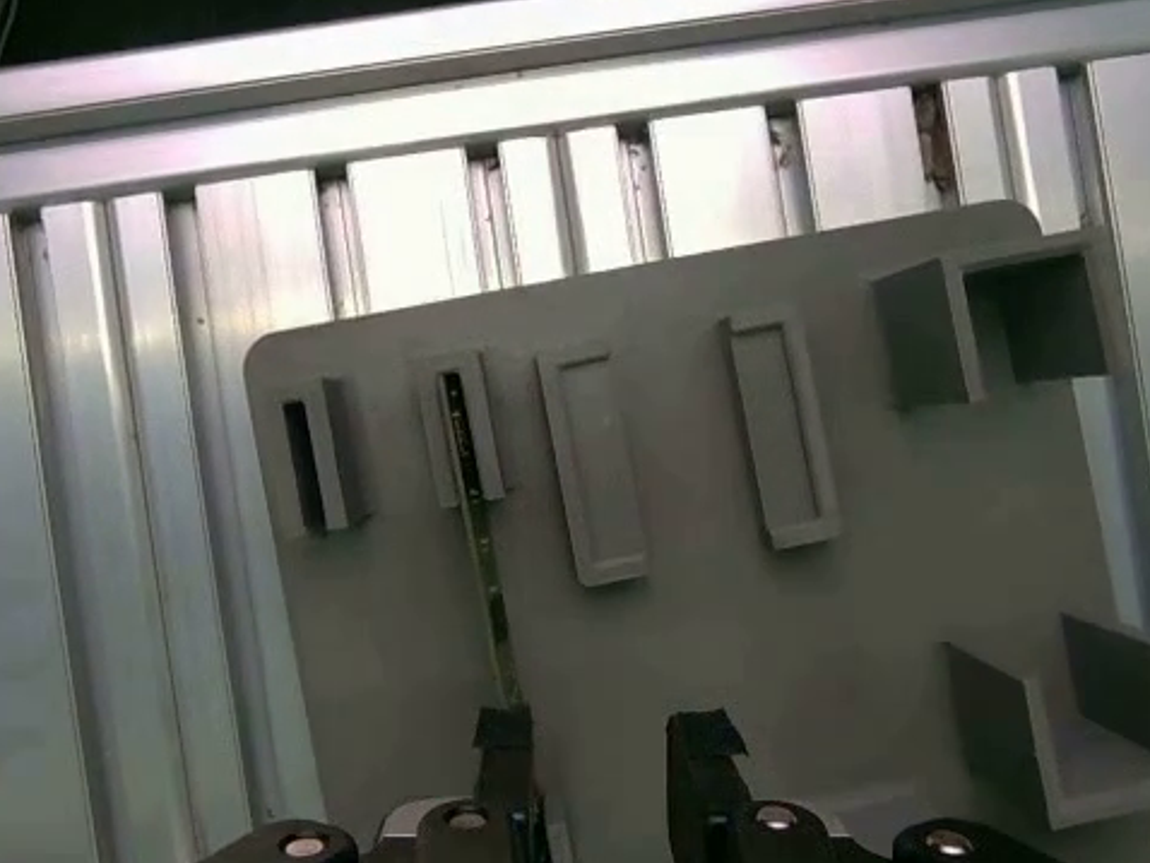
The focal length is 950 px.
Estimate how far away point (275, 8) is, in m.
1.064
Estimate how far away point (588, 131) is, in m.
0.251
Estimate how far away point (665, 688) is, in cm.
23.9
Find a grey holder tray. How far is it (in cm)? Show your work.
Location: (742, 522)
Edge pixels: (307, 690), (1100, 547)
Size in pixels = √((1100 − 307)² + (690 − 547)²) = 806 px
Real size ≈ 20.6 cm
Distance from the camera = focal length × real size ÷ size in pixels = 950 × 20.6 ÷ 806 = 24.3 cm
